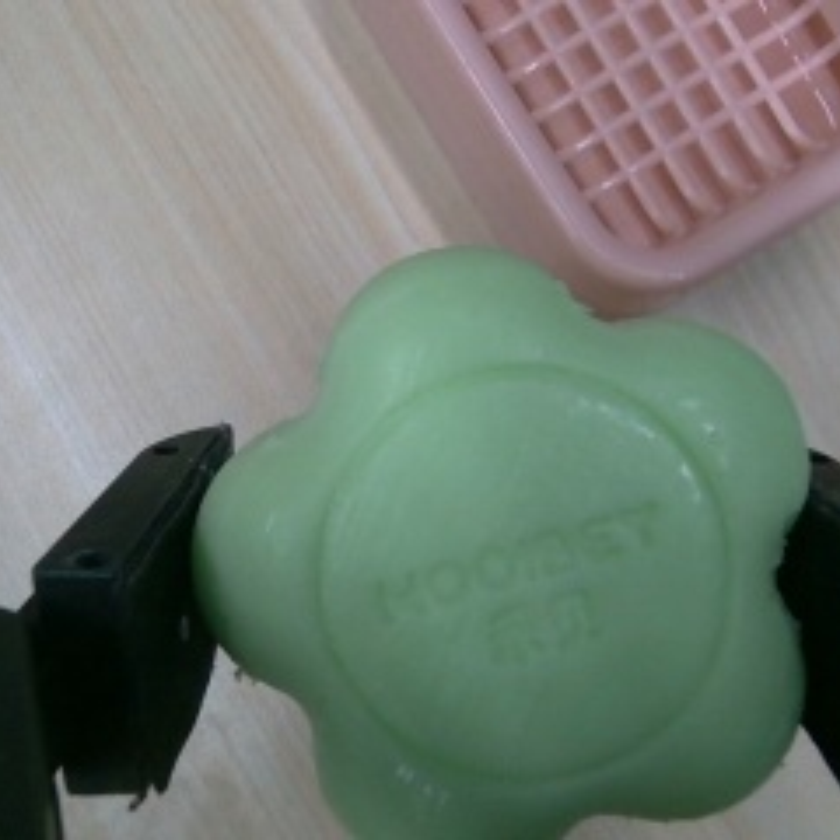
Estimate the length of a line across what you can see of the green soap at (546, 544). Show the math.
True size ≈ 5.9 cm
Edge pixels: (197, 544), (782, 544)
Apparent size = 782 - 197 = 585 px
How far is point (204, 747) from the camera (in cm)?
16.5
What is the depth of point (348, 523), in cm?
6.9
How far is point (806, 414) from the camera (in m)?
0.172
